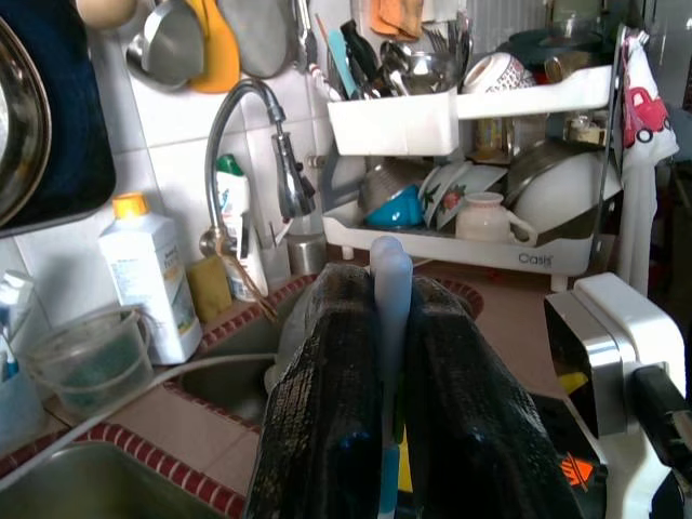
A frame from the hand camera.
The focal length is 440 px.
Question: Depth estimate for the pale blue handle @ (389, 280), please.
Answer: 8.2 centimetres

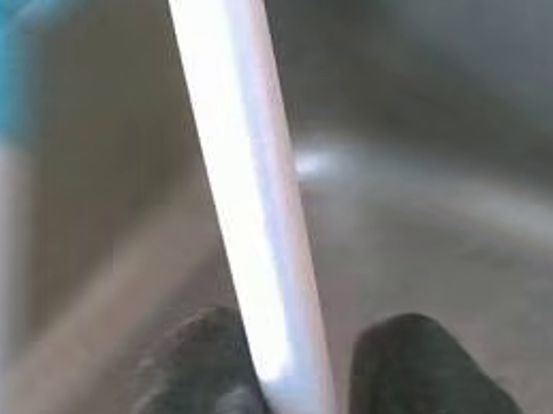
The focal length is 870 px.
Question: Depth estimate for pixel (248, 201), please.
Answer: 8.4 centimetres

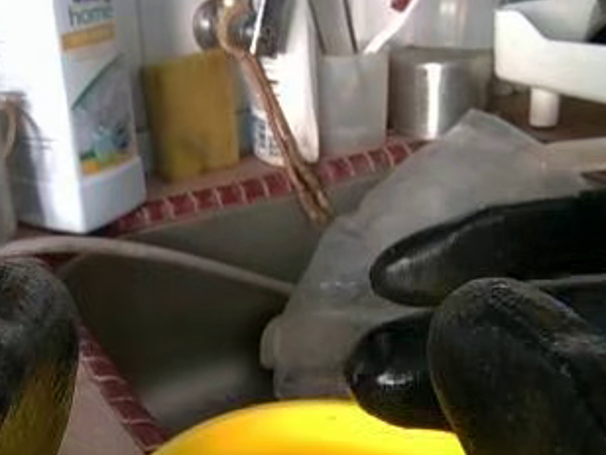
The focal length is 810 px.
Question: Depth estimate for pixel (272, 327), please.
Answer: 58.1 centimetres

